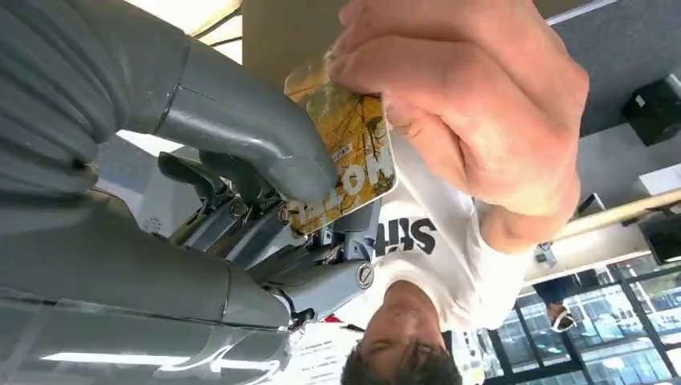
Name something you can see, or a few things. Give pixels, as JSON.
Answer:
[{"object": "card", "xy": [354, 144]}]

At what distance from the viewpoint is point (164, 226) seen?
58.01 inches
